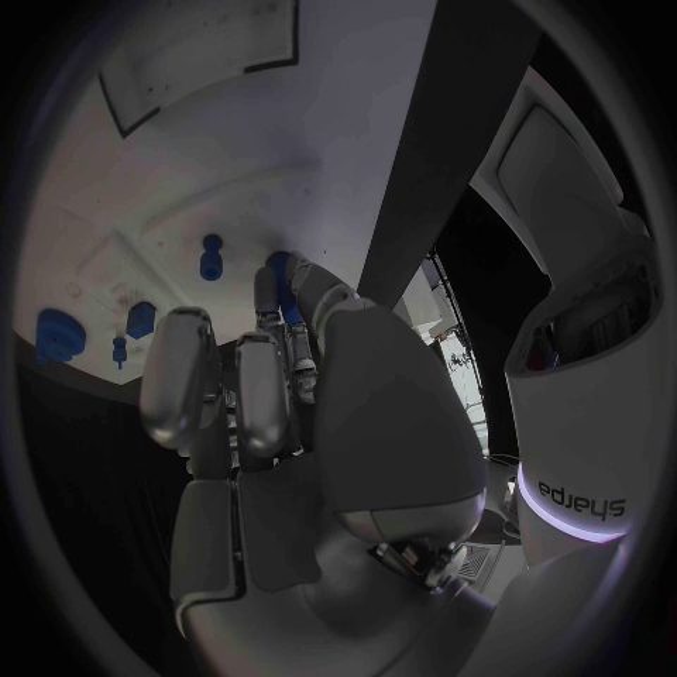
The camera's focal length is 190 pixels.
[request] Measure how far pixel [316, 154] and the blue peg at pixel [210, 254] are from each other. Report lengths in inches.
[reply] Roughly 2.9 inches.
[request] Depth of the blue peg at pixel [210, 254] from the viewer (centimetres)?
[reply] Roughly 8.9 centimetres.
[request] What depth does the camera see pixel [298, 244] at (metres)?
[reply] Roughly 0.131 metres.
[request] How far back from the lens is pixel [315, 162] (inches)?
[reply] Roughly 3.4 inches.
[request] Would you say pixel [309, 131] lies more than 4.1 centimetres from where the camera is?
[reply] Yes.
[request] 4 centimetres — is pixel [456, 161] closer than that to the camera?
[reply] No.
